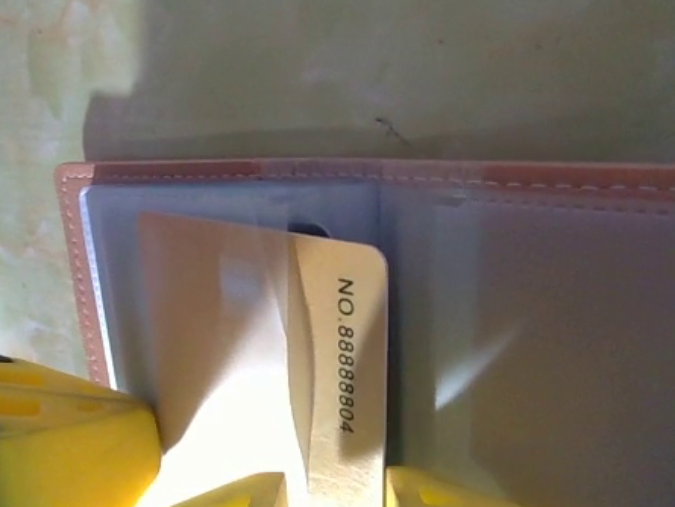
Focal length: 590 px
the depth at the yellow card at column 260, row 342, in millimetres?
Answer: 99 mm.
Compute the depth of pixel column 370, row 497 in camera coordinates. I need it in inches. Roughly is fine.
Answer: 4 in.
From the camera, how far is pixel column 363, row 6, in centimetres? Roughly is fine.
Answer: 9 cm.
